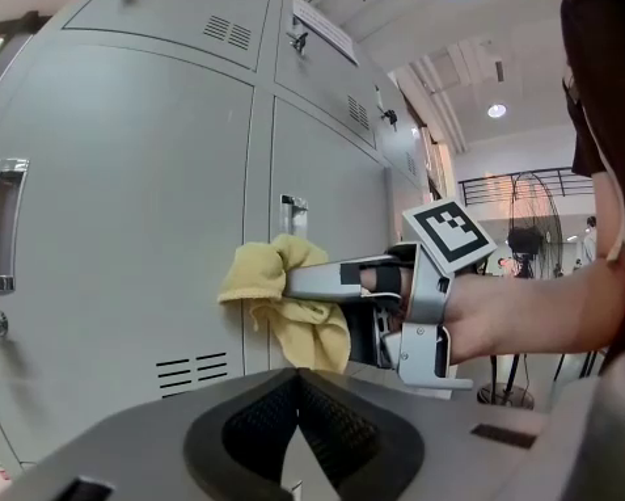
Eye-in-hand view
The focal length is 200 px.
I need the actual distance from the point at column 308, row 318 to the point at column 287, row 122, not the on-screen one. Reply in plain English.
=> Going straight from the point at column 308, row 318 to the point at column 287, row 122 covers 254 mm.
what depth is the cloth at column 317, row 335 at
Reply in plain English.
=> The estimated depth of the cloth at column 317, row 335 from the camera is 184 mm.
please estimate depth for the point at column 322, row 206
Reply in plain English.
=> The z-distance from the camera to the point at column 322, row 206 is 285 mm.
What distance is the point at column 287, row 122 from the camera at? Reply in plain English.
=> Along the camera's viewing axis, the point at column 287, row 122 is 254 mm out.
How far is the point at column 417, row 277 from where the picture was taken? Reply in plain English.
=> The point at column 417, row 277 appears at a camera distance of 137 mm.
